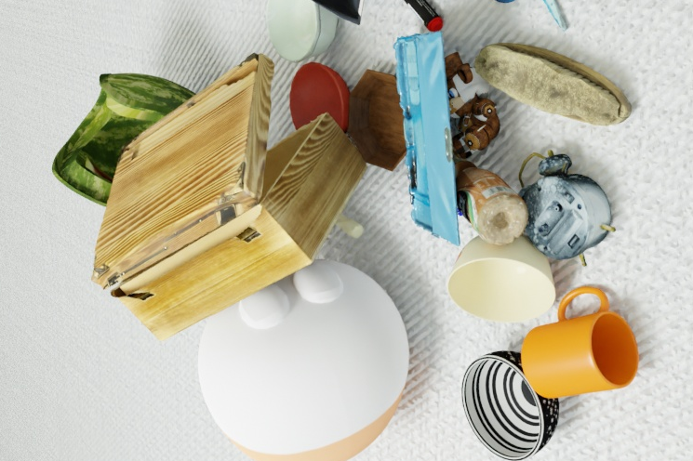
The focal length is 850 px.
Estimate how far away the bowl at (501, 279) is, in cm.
95.0
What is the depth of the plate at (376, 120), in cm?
110.1
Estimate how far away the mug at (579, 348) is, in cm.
90.2
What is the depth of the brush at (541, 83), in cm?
89.9
